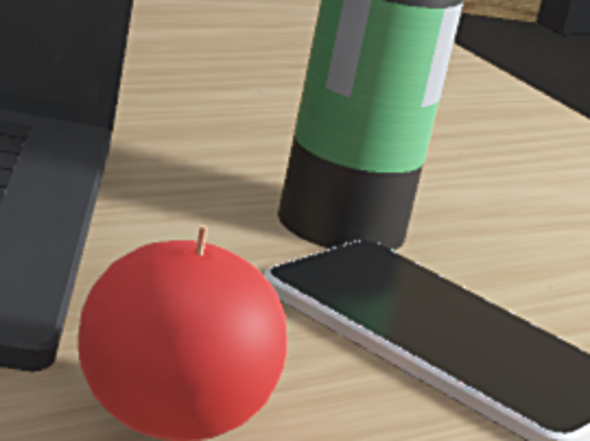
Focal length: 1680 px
Q: Need depth of the surface at column 302, row 363 from the camera. Roughly is fine.
A: Roughly 0.64m.
Q: Report the depth value at the phone at column 462, row 343. Roughly is fine.
A: Roughly 0.67m.
Q: Is the surface at column 125, row 14 in front of the surface at column 453, row 81, as seen from the camera? Yes or no?
A: Yes.
